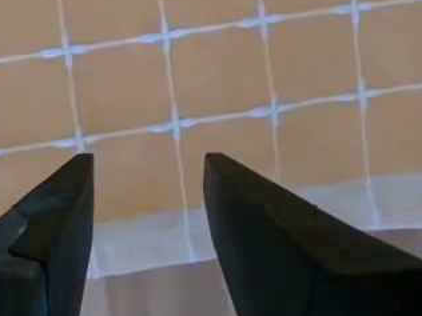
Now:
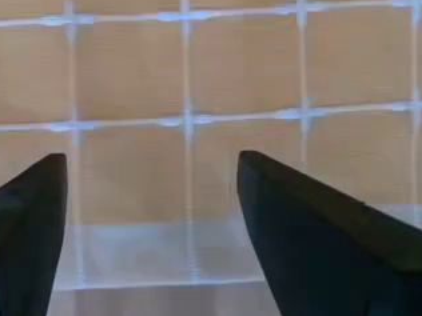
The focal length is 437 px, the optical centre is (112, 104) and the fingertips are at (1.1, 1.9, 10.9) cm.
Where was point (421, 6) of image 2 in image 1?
[359, 11]
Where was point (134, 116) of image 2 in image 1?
[129, 127]
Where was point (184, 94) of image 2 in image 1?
[171, 103]
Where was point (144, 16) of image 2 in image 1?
[130, 40]
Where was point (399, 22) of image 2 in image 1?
[343, 26]
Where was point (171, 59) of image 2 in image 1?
[156, 74]
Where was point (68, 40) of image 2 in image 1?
[67, 68]
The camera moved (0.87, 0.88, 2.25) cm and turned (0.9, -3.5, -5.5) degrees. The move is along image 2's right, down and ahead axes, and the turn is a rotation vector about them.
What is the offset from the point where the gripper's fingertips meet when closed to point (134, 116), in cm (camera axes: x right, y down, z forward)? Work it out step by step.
Match in image 1: (129, 127)
Lens distortion: small
Without the rotation = (129, 127) rotated by (-0.9, 3.5, 5.5) degrees = (153, 137)
Parallax in y = 137 − 116 = 21 px
Pixels from centre = 137 − 104 = 33 px
Depth = (focal length × move down − pixels from centre × move ahead) ÷ parallax = (437 × 0.88 − 33 × 2.25) ÷ 21 = (384.56 − 74.25) ÷ 21 = 310.31 ÷ 21 = 14.8 cm
Right of the camera = (x − centre x) × depth ÷ focal length = (134 − 112) × 14.8 ÷ 437 = 0.7 cm
Down from the camera = (y − centre y) × depth ÷ focal length = (116 − 104) × 14.8 ÷ 437 = 0.4 cm
Offset = (right, down, depth) − fingertips = (0.7, 0.4, 14.8) − (1.1, 1.9, 10.9) = (-0.4, -1.5, 3.9) cm
If I closed now, would that point be between the fingertips? no
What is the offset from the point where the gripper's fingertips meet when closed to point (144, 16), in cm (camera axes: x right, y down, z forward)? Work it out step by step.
Match in image 1: (130, 40)
Lens distortion: small
Without the rotation = (130, 40) rotated by (-0.9, 3.5, 5.5) degrees = (162, 50)
Parallax in y = 50 − 16 = 34 px
Pixels from centre = 50 − 104 = -54 px
Depth = (focal length × move down − pixels from centre × move ahead) ÷ parallax = (437 × 0.88 − (-54) × 2.25) ÷ 34 = (384.56 − (-121.5)) ÷ 34 = 506.06 ÷ 34 = 14.9 cm
Right of the camera = (x − centre x) × depth ÷ focal length = (144 − 112) × 14.9 ÷ 437 = 1.1 cm
Down from the camera = (y − centre y) × depth ÷ focal length = (16 − 104) × 14.9 ÷ 437 = -3.0 cm
Offset = (right, down, depth) − fingertips = (1.1, -3.0, 14.9) − (1.1, 1.9, 10.9) = (0.0, -4.9, 4.0) cm
If I closed now, would that point be between the fingertips? no
